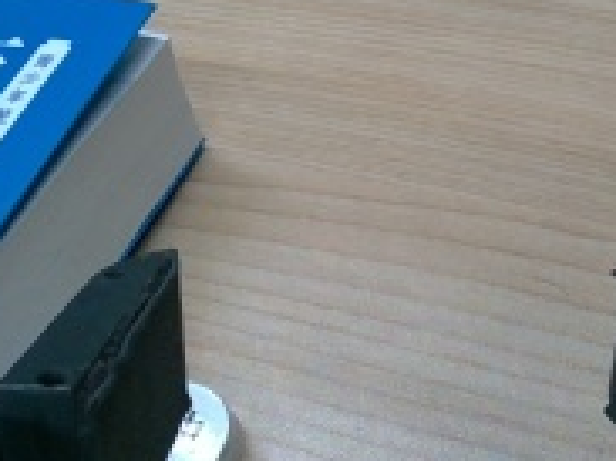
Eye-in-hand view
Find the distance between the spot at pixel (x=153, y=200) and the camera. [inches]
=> 7.1
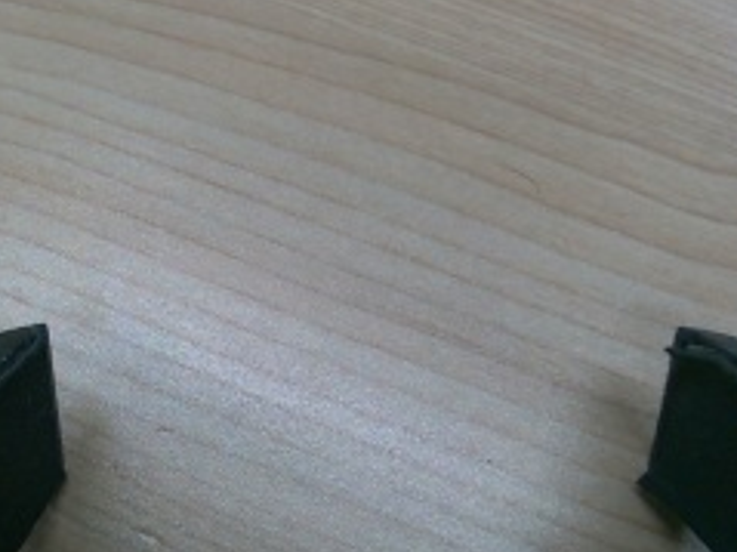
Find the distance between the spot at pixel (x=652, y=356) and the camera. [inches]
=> 4.3
